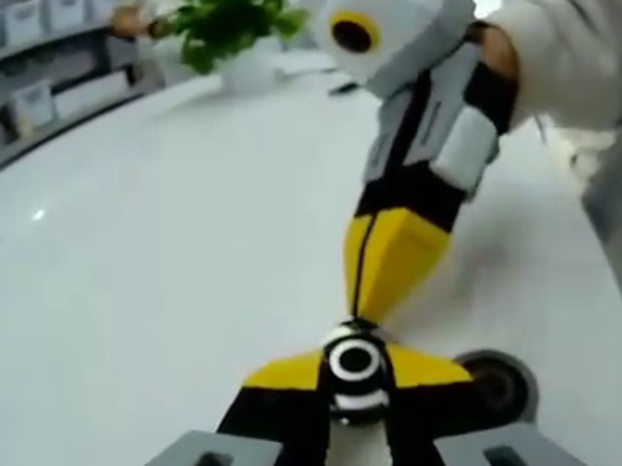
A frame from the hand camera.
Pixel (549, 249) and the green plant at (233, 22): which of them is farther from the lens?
The green plant at (233, 22).

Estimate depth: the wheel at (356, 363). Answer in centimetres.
12.0 centimetres.

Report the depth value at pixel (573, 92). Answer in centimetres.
14.4 centimetres.

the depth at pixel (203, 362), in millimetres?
155 millimetres.

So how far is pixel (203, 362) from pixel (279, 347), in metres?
0.040 metres.

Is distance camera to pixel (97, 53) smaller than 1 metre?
No.

